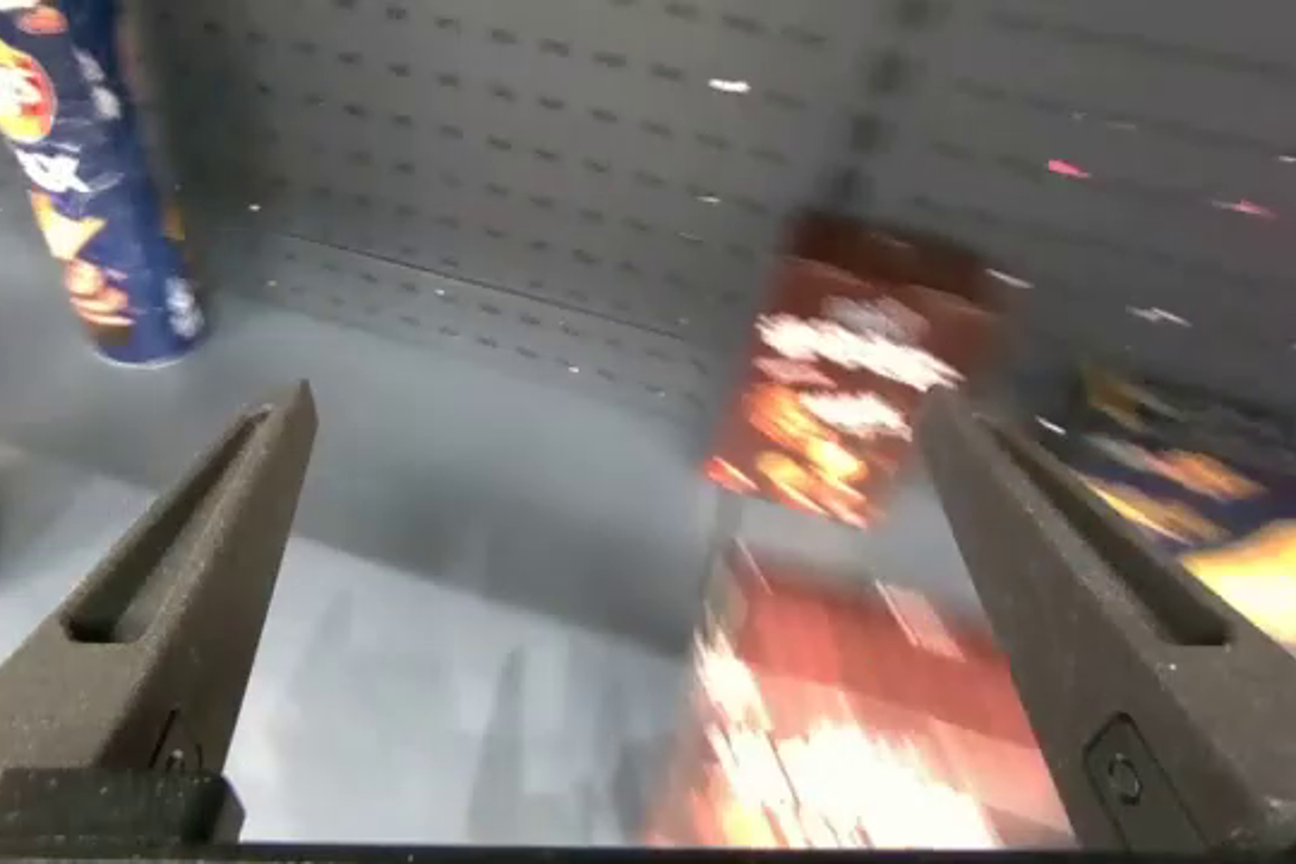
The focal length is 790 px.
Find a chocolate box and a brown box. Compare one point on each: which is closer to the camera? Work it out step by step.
Chocolate box: pixel (853, 747), depth ≈ 21.8 cm
Brown box: pixel (874, 325), depth ≈ 37.4 cm
Comparison: 21.8 < 37.4
Answer: chocolate box
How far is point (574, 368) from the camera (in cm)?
51.9
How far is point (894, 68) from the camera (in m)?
0.360
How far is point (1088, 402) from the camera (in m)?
0.412
